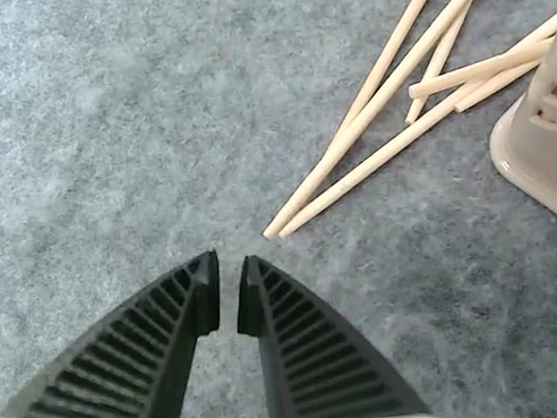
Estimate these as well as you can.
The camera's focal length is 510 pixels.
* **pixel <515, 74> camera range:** 21.6 centimeters
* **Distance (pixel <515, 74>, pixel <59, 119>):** 21.9 centimeters
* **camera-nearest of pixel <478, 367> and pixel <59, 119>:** Pixel <478, 367>
